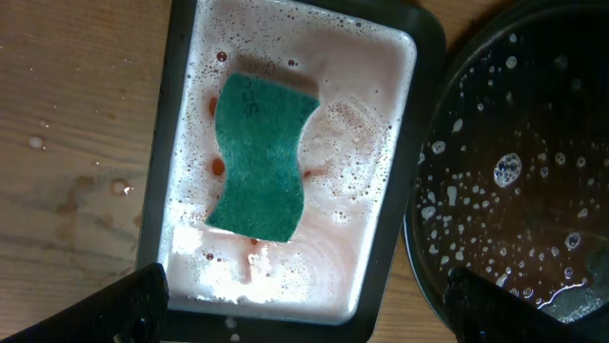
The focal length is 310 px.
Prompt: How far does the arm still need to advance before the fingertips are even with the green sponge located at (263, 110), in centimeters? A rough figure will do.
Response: 15

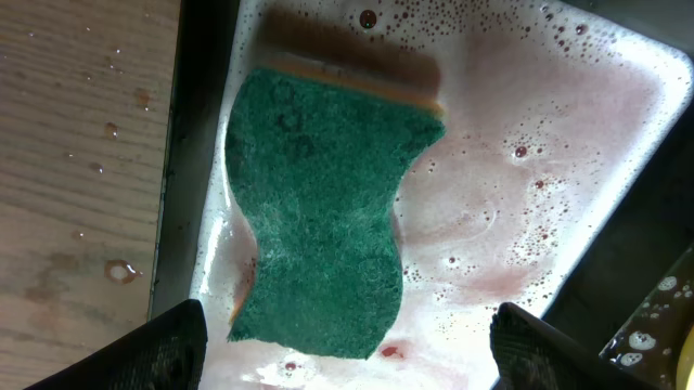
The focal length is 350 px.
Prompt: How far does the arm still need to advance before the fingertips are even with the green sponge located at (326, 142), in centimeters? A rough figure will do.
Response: 5

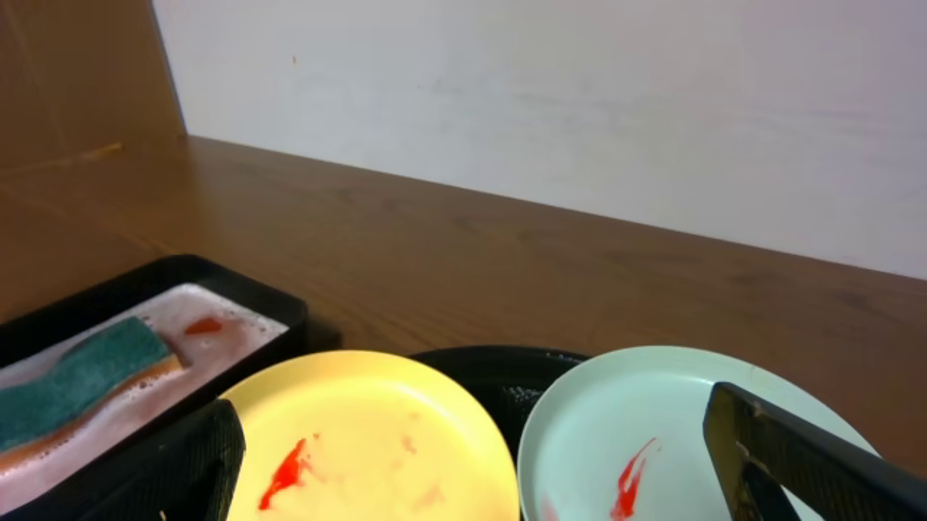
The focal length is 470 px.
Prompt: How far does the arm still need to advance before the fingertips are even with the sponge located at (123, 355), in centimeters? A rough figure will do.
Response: 20

